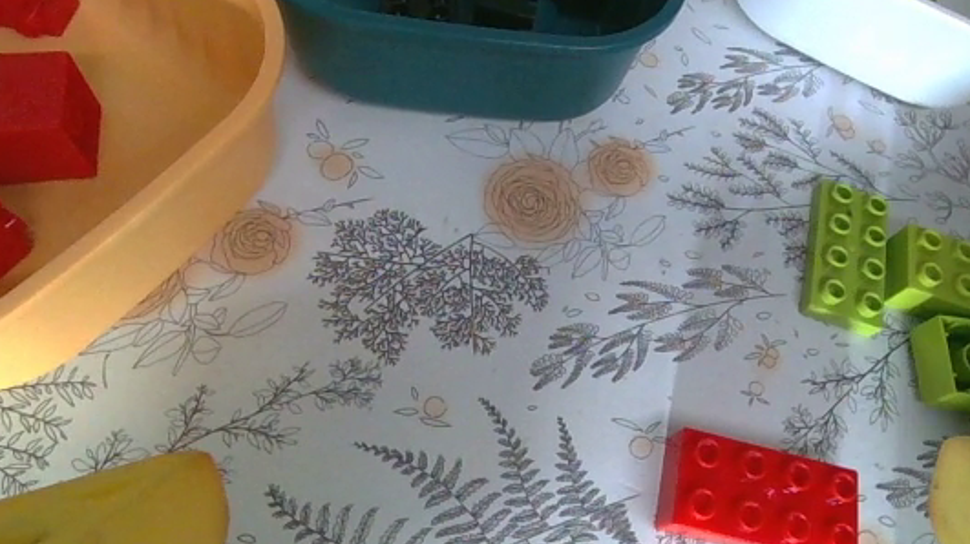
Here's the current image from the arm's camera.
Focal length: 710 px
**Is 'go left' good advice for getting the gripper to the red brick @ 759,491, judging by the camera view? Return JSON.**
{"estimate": "no"}

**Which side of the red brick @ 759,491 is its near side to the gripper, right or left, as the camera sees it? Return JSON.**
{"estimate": "left"}

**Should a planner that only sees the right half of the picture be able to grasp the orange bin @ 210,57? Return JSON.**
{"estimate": "no"}

